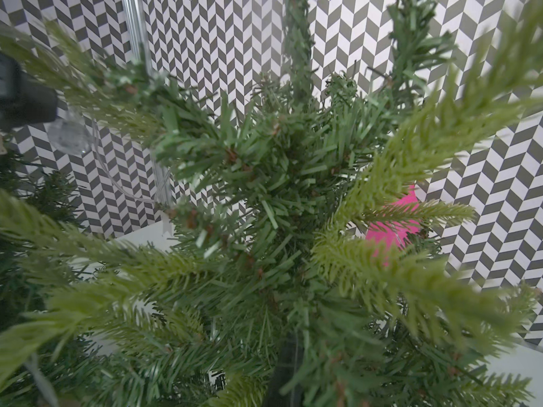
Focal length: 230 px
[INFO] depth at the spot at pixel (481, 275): 418 millimetres.
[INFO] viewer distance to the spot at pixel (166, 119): 75 millimetres.
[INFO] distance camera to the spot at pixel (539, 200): 339 millimetres.
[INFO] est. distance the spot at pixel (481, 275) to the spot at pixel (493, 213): 124 millimetres.
